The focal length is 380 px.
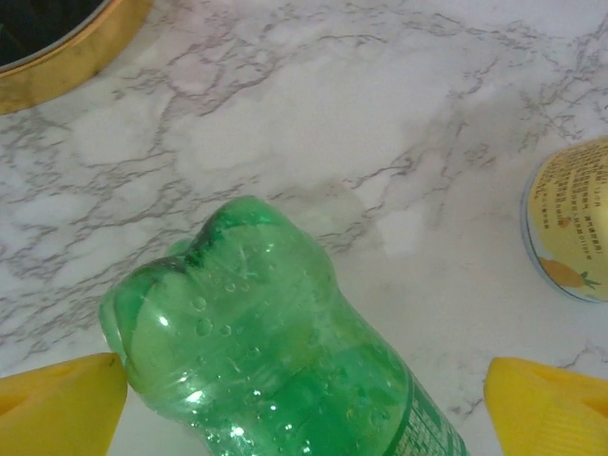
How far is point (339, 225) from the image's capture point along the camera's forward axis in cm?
15.2

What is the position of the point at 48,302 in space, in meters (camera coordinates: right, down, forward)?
(-0.089, 0.025, 0.129)

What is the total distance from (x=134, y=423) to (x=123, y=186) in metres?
0.085

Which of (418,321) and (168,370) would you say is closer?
(168,370)

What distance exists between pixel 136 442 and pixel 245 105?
0.429 ft

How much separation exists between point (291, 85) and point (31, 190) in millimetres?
105

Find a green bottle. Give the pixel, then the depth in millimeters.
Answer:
(256,351), 94 millimeters

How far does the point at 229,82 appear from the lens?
14.9 centimetres

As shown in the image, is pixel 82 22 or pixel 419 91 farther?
pixel 419 91

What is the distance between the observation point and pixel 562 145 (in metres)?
0.179

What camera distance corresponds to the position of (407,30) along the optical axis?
6.60 inches

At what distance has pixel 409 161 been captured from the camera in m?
0.161

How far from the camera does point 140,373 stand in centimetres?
8.9

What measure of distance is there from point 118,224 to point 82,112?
4.4 centimetres

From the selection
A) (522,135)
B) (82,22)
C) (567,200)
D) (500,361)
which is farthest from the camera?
(522,135)

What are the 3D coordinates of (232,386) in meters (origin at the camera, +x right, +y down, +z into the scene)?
(-0.017, 0.038, 0.091)

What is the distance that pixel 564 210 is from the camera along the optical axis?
0.149 meters

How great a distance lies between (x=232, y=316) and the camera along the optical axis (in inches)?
3.71
